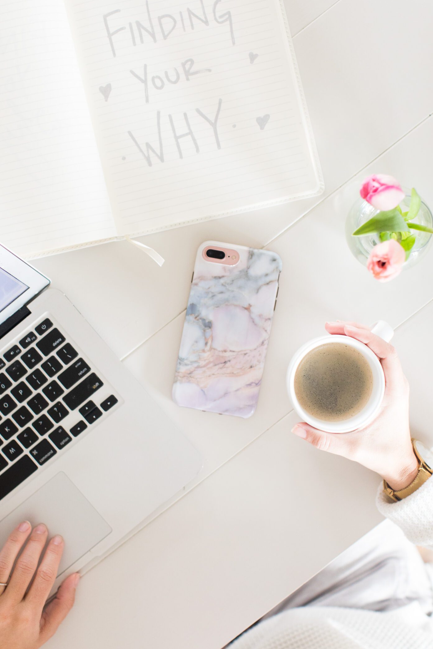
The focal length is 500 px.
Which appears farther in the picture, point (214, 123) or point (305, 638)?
point (305, 638)

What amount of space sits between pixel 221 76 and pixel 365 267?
0.94ft

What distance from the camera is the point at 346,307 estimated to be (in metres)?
0.60

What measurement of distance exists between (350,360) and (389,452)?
122 mm

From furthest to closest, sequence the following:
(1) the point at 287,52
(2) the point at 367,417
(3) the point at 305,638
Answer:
(3) the point at 305,638
(1) the point at 287,52
(2) the point at 367,417

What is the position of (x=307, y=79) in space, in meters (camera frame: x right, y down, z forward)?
(0.11, -0.30, 0.60)

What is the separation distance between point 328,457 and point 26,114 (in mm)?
546

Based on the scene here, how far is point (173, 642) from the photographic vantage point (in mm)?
589

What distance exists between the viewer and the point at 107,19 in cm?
59

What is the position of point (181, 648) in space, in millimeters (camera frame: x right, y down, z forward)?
(-41, 376, 589)

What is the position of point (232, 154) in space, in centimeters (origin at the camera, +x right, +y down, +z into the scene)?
(2, -20, 59)

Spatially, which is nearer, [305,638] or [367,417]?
[367,417]

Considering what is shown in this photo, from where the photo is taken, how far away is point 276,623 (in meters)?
0.86

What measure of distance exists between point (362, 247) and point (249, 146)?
0.18m

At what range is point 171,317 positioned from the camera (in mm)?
608

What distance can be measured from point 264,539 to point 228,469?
9 cm

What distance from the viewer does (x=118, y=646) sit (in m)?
0.59

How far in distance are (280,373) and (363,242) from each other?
18 centimetres

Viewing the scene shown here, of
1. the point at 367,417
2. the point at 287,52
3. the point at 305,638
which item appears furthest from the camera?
the point at 305,638

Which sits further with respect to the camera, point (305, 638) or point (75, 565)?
point (305, 638)

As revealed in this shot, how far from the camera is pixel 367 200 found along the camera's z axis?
45cm

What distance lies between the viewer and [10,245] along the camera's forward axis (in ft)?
1.91

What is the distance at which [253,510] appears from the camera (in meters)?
0.60
